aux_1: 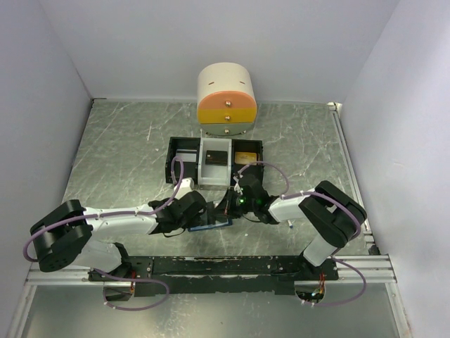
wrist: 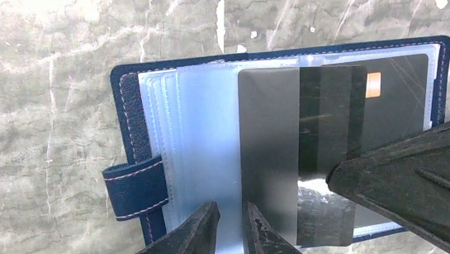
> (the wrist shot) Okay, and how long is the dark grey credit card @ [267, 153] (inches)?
Estimated 3.7 inches.
